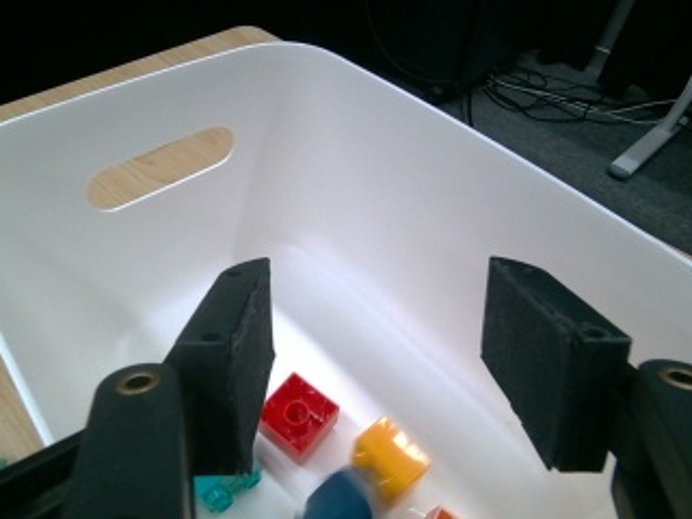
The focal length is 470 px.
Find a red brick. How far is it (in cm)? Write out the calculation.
Pixel: (297, 411)
Opposite edges: (276, 444), (317, 391)
Apparent size = √((317 - 276)² + (444 - 391)²) = 67 px
True size ≈ 3.3 cm
Distance = focal length × true size / apparent size = 470 × 3.3 / 67 = 23.1 cm
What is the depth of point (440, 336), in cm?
28.2
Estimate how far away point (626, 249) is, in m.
0.170
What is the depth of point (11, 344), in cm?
12.7
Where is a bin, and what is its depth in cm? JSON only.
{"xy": [366, 171], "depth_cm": 25.8}
